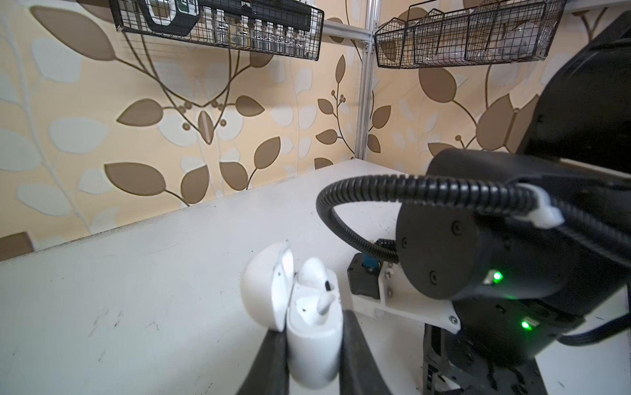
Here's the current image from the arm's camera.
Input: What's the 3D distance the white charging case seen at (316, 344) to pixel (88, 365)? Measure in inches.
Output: 13.2 inches
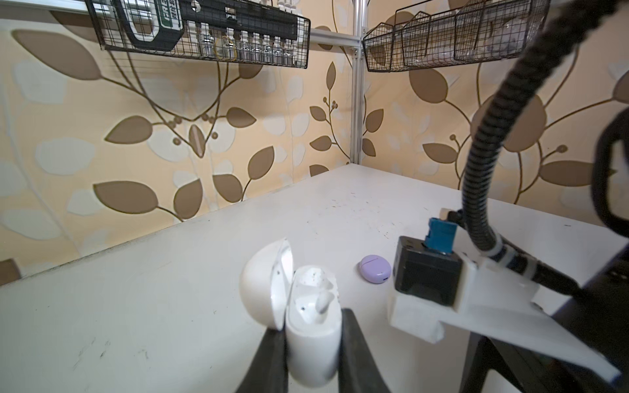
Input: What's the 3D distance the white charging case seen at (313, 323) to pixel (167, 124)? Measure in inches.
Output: 22.8 inches
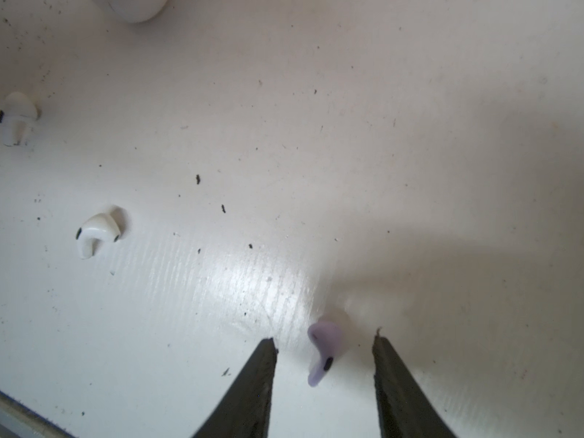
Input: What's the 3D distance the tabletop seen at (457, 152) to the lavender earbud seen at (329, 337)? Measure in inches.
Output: 3.9 inches
